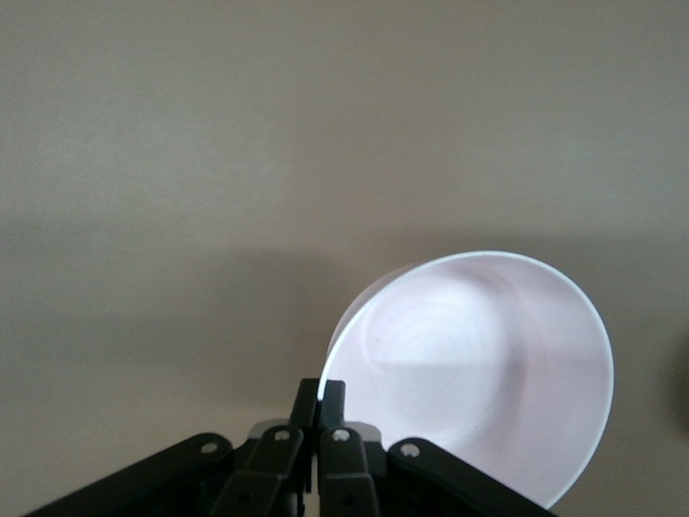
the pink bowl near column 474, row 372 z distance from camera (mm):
177
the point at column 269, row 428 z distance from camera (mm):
125
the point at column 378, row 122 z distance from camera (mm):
291
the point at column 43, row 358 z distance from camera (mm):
307
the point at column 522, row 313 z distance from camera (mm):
165
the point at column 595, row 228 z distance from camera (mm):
306
